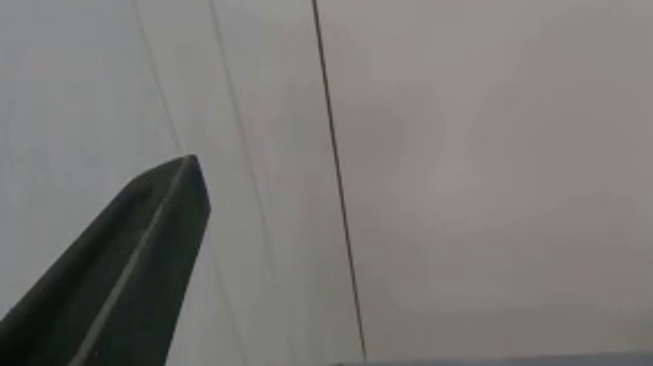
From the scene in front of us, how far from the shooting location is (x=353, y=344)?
705 millimetres

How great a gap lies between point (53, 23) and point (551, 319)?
57.0 cm

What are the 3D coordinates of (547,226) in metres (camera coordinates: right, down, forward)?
(0.185, 0.036, 0.601)

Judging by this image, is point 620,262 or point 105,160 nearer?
point 105,160

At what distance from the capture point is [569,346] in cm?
69.9

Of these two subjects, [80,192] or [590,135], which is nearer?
[80,192]

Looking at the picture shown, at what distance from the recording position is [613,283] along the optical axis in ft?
2.101

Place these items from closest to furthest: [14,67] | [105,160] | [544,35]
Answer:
[14,67], [105,160], [544,35]

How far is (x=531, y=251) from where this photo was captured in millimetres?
620

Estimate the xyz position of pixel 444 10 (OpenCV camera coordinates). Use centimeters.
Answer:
(7.9, -11.4, 48.7)

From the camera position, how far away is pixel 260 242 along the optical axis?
442mm

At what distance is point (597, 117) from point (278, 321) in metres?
0.275

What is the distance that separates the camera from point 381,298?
0.663 m

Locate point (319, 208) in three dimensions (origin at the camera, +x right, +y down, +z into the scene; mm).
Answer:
(-3, 20, 593)

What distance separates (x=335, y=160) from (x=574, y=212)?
0.663 ft

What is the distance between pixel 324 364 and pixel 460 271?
0.158 metres

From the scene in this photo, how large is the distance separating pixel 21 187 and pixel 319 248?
1.424ft

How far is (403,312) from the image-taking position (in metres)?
0.674

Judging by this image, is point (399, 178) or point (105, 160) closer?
point (105, 160)

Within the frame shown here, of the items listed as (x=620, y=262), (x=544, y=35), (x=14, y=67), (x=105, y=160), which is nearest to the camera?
(x=14, y=67)

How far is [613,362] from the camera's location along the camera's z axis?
2.600 feet

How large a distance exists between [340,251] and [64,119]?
16.65 inches

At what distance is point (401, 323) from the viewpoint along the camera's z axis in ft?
2.250
